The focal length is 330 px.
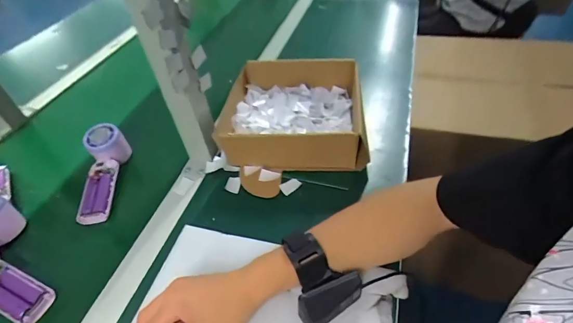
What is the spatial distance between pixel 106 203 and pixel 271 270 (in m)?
0.29

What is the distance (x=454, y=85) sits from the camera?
72.5 cm

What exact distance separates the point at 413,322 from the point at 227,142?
41.5cm

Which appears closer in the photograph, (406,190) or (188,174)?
(406,190)

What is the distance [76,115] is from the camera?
2.364 ft

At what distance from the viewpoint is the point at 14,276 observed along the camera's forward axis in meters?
0.41

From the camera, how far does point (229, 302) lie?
32.8 cm

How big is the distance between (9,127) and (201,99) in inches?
17.62

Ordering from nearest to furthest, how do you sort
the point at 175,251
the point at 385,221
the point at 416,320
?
the point at 385,221
the point at 175,251
the point at 416,320

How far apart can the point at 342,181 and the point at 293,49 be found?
0.82m

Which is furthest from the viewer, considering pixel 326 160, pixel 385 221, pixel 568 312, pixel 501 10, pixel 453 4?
pixel 453 4

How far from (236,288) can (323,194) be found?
195 mm

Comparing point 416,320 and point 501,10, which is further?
point 501,10

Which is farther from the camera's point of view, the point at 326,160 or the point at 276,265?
the point at 326,160

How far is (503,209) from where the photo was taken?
0.32 metres

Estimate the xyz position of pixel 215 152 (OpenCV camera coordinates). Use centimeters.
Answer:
(-11.4, -1.4, 53.1)

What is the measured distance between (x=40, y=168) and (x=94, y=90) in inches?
7.97

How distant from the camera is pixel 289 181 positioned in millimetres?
497

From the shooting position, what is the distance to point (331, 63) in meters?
0.59

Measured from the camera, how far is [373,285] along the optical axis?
1.196 ft

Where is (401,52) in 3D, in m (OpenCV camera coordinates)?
(0.352, -0.332, 1.019)

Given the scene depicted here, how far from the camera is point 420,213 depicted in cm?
39.1

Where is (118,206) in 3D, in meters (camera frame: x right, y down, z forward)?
(-0.309, 0.082, 0.613)
